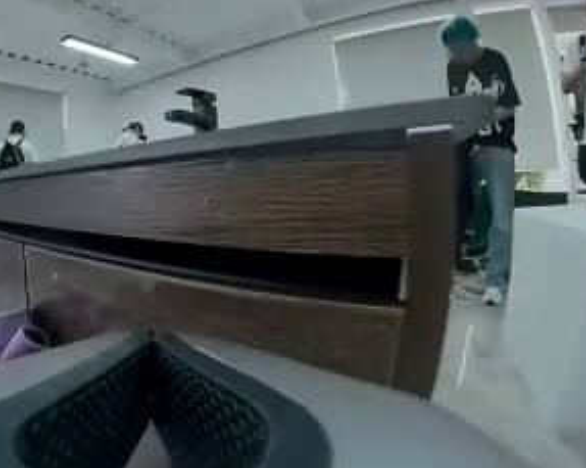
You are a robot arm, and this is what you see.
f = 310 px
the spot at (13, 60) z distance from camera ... 2765 mm.
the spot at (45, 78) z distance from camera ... 3328 mm.
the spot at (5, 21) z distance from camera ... 1973 mm.
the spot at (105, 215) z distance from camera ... 203 mm.
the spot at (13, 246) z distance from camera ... 273 mm.
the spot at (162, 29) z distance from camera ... 3258 mm.
